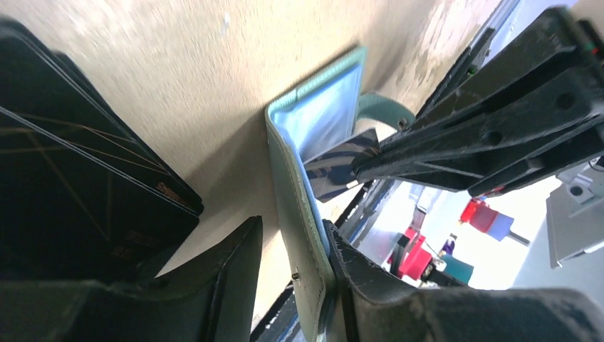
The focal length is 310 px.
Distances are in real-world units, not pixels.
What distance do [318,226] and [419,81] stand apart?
0.255 meters

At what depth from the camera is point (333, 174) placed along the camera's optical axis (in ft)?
0.657

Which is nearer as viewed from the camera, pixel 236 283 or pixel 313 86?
pixel 236 283

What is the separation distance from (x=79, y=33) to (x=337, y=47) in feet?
0.392

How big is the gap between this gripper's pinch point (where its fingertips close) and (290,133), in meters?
0.045

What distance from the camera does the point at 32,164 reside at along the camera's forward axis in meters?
0.068

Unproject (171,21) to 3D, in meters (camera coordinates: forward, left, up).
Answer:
(0.086, 0.039, 0.043)

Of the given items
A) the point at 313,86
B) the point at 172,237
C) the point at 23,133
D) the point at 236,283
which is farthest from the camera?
the point at 313,86

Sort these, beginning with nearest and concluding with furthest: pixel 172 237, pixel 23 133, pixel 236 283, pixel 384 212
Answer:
pixel 23 133 < pixel 236 283 < pixel 172 237 < pixel 384 212

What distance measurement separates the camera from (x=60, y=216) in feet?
0.254

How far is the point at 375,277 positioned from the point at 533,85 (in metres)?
0.143

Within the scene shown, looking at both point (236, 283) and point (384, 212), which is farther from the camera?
point (384, 212)

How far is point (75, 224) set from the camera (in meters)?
0.082

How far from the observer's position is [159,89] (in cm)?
9.3

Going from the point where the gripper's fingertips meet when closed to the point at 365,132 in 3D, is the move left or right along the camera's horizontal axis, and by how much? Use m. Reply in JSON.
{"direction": "right", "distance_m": 0.043}

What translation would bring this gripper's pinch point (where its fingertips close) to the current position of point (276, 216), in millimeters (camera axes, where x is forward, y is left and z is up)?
(51, 12, -4)

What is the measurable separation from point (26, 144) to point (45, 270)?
3.7cm

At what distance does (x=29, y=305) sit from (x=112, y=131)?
0.208ft

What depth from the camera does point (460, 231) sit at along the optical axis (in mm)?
2822

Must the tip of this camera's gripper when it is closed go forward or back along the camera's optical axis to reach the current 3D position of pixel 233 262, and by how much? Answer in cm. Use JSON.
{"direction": "back", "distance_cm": 6.0}

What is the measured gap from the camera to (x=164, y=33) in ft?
0.283

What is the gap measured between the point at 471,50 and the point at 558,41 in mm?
330

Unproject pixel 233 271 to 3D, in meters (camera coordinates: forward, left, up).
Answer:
(0.085, 0.020, -0.027)

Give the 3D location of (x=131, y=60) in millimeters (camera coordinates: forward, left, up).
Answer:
(83, 48, 31)

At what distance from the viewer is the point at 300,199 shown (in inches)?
4.56

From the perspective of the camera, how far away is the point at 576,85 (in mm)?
132

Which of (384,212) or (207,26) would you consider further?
(384,212)
